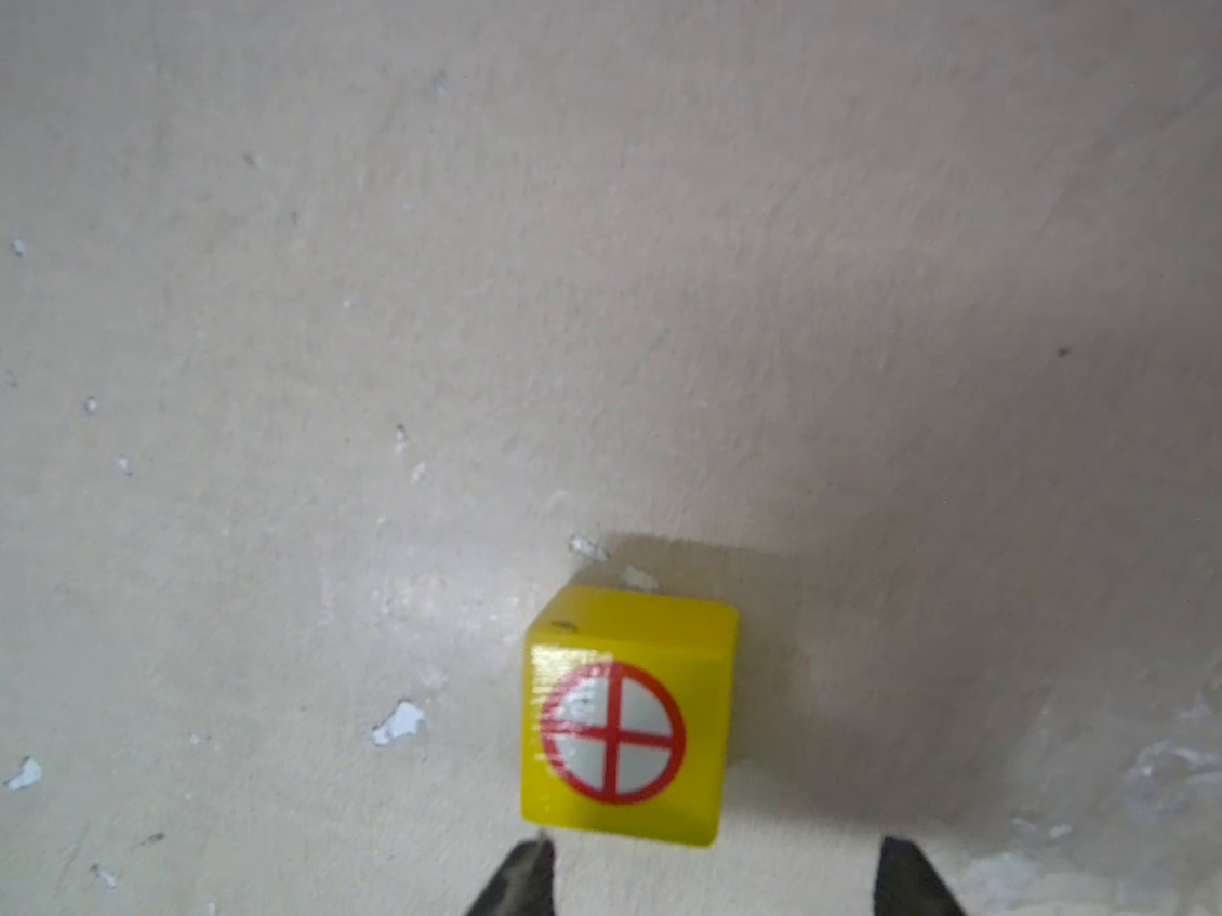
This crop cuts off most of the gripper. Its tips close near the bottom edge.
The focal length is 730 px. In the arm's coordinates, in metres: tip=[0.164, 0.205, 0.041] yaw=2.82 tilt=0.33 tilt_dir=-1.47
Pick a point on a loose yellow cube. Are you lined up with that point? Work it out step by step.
Loose yellow cube: at (629, 716)
Where the gripper would land: (718, 837)
Offset right in the image ≈ -0.013 m
Offset up in the image ≈ 0.018 m
Image right, in the arm's axes = (cos(yaw), sin(yaw)) = (cos(2.82), sin(2.82)) = (-0.949, 0.316)
Image up, in the arm's axes = (-sin(yaw), cos(yaw)) = (-0.316, -0.949)
Move = offset right × image right + offset up × image up = -0.013 × (-0.949, 0.316) + 0.018 × (-0.316, -0.949) = (0.007, -0.021) m
Goal = tip + move = (0.164, 0.205) + (0.007, -0.021) = (0.171, 0.184) m
Distance to move = √(0.007² + (-0.021)²) = 0.022 m
Lined up (within 0.02 m)? 0.022 ≥ 0.02, so no
